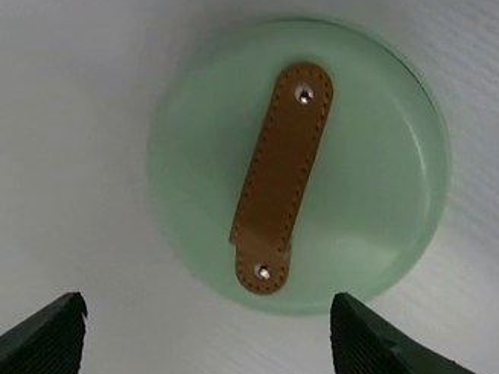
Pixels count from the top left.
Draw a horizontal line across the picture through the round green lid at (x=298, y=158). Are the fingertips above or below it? In the picture, the fingertips are below the round green lid at (x=298, y=158).
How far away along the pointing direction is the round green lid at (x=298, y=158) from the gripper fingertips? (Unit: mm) 60mm more.
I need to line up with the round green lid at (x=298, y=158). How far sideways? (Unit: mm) For the round green lid at (x=298, y=158): 30mm right.
